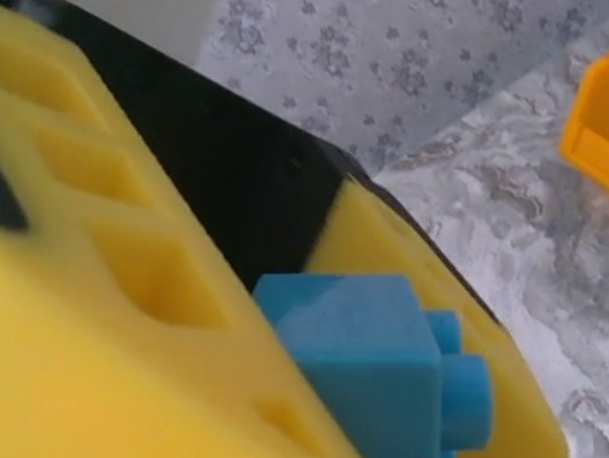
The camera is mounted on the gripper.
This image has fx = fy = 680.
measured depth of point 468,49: 67 cm.
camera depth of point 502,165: 56 cm.
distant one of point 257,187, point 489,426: Point 257,187.
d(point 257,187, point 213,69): 49 cm.
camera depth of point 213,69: 60 cm.
